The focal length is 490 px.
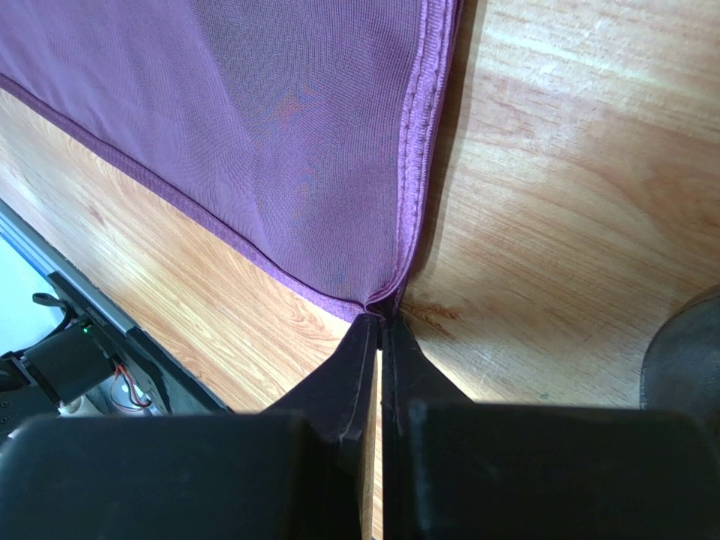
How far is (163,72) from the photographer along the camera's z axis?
0.554ft

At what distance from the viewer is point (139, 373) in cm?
44.6

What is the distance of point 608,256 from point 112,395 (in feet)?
1.893

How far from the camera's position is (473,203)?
0.108m

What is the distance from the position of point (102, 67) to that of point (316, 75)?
127mm

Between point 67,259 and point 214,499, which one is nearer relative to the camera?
point 214,499

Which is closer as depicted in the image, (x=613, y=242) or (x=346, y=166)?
(x=613, y=242)

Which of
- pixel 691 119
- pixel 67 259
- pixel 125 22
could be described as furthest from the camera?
pixel 67 259

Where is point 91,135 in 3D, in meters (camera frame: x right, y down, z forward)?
(-0.136, -0.068, 0.248)

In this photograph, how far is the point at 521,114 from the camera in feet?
0.292

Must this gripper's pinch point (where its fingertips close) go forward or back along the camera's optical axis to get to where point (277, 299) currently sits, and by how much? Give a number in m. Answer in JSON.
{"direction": "forward", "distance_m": 0.051}

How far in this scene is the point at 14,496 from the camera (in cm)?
3.2

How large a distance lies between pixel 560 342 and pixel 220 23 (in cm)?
12.2

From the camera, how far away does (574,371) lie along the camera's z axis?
11.3cm

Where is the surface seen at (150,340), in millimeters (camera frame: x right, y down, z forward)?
(-188, 63, 441)

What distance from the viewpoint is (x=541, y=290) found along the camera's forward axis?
0.107m

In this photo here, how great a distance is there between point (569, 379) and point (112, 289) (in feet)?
1.240

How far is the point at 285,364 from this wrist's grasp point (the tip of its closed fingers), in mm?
97

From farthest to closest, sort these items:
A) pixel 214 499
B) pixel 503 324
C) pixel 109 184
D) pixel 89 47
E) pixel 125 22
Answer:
pixel 109 184 → pixel 89 47 → pixel 125 22 → pixel 503 324 → pixel 214 499

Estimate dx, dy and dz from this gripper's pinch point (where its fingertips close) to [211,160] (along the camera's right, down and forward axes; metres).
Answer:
(-0.060, -0.057, 0.030)

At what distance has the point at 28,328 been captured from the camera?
770 millimetres

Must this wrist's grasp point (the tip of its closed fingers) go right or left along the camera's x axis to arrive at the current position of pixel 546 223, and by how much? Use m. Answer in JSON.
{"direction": "right", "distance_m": 0.033}

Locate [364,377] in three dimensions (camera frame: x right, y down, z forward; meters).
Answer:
(0.001, 0.021, 0.094)

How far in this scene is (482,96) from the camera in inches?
3.65

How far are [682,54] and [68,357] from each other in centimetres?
50.7

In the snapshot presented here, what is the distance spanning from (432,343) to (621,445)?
11.4 cm

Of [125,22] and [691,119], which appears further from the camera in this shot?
[125,22]
